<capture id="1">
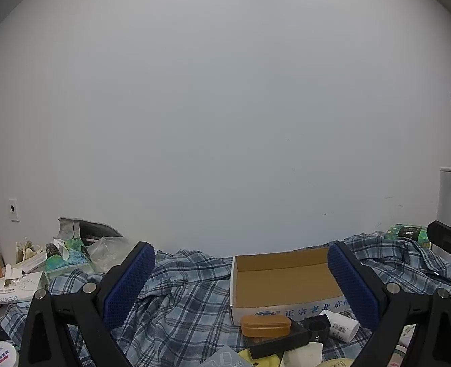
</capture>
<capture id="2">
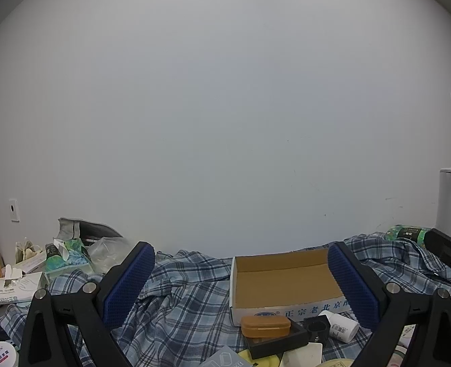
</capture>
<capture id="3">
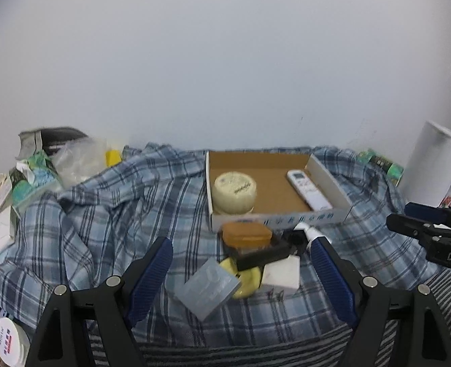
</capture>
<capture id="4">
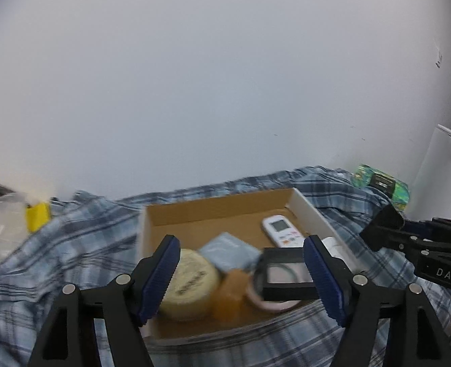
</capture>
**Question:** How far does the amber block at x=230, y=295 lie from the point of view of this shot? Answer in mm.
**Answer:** 156 millimetres

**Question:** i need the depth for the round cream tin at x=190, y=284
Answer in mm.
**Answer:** 172 millimetres

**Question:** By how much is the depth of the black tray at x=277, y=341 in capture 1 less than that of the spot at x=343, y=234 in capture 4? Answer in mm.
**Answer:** 111 millimetres

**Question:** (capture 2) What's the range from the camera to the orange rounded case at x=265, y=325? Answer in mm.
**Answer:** 200 millimetres

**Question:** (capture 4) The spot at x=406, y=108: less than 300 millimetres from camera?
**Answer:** no

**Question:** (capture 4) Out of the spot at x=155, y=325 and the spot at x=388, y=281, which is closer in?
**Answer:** the spot at x=155, y=325

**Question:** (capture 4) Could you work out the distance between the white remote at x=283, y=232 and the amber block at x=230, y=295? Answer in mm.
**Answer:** 146 millimetres

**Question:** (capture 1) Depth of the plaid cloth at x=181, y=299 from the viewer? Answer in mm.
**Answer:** 318 millimetres

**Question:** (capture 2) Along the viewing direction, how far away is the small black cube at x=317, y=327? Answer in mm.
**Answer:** 192 millimetres

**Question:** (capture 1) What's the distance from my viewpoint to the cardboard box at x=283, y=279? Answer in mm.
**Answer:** 375 millimetres

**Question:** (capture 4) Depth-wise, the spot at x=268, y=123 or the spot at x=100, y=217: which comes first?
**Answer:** the spot at x=100, y=217

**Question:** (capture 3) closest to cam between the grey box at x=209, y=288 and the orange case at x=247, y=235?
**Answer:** the grey box

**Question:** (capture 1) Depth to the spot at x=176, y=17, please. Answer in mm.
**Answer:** 456 millimetres

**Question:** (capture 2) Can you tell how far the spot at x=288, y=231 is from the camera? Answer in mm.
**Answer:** 516 millimetres

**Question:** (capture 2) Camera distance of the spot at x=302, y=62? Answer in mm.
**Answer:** 476 millimetres

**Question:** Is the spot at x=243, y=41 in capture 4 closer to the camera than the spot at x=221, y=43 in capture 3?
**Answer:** yes

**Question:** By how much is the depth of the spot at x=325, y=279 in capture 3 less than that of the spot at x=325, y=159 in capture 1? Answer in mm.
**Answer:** 420 millimetres

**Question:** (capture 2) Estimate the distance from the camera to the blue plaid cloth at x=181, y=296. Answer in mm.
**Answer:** 335 millimetres

